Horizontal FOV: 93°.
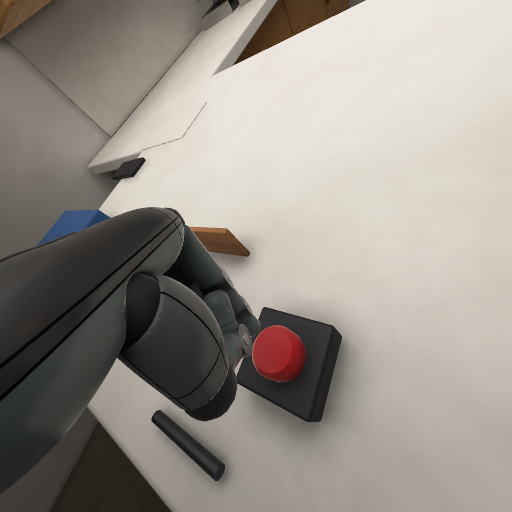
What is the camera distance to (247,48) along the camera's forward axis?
140.7 cm

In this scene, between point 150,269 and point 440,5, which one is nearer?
point 150,269

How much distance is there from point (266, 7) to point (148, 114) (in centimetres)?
89.8

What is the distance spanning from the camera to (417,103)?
39.6cm

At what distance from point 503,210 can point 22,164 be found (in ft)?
5.705

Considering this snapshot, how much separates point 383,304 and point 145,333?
0.261 m

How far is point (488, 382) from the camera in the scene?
200 mm

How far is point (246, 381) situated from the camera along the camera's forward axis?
0.845ft

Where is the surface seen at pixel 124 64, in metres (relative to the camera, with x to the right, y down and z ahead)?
(-0.809, -1.178, 1.486)

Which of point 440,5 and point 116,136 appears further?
point 116,136

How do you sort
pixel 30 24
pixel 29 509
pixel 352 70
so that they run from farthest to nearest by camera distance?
1. pixel 29 509
2. pixel 30 24
3. pixel 352 70

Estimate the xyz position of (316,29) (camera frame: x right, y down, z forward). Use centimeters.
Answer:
(19.2, -71.7, 76.5)

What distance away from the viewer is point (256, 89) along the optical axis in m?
0.754

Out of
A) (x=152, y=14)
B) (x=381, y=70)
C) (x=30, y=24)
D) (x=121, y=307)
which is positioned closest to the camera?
(x=121, y=307)

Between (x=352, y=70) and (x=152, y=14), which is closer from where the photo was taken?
(x=352, y=70)

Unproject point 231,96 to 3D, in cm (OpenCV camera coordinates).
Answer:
(-8.4, -54.8, 82.9)

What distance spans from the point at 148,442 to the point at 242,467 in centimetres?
14.7

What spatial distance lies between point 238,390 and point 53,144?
5.305 ft

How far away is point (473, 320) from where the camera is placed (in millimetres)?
224

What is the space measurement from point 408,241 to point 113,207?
2.900 feet

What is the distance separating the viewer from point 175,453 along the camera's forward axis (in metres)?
0.296

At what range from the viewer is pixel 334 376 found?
0.256 metres

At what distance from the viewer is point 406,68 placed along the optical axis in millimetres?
455
